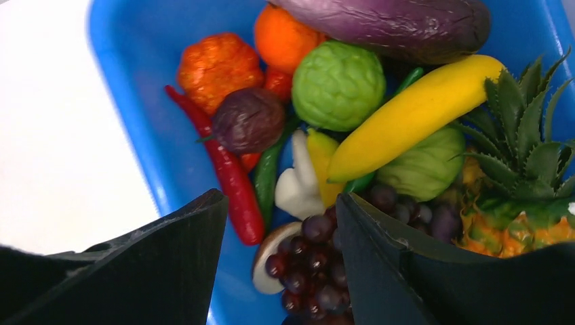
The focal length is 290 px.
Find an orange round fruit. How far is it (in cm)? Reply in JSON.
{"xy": [286, 40], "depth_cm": 23.7}
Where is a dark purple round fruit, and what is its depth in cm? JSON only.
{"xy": [318, 228], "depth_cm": 21.7}
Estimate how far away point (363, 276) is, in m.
0.10
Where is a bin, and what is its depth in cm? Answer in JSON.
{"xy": [142, 30], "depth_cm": 22.2}
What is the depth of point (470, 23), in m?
0.17
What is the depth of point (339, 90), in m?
0.20
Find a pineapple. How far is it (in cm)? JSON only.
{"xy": [518, 217], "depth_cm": 18.1}
